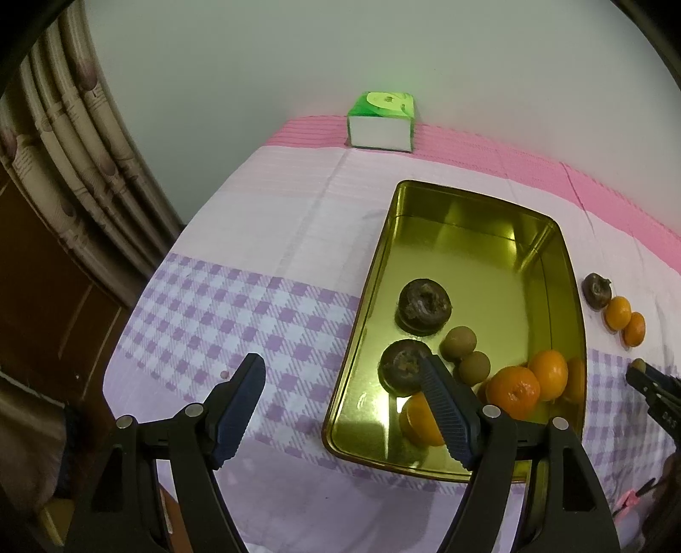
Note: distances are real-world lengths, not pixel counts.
distance between pixel (421,394) and pixel (476,249):
15.9 cm
distance between pixel (304,222) and pixel (392,138):
19.3 cm
distance between pixel (136,348) and pixel (297,106):
50.9 cm
